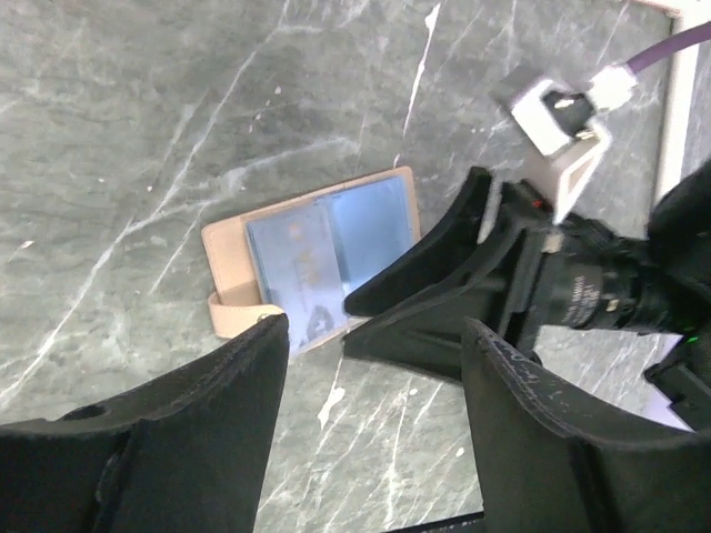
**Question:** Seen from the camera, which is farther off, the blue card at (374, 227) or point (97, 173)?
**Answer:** The blue card at (374, 227).

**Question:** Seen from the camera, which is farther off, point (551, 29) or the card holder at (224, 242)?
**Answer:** Point (551, 29).

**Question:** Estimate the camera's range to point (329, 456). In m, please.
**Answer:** 0.377 m.

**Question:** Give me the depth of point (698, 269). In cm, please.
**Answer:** 21.7 cm.

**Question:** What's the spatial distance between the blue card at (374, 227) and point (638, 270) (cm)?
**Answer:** 17.2 cm.

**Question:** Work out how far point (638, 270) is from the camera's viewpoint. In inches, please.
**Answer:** 9.7 in.

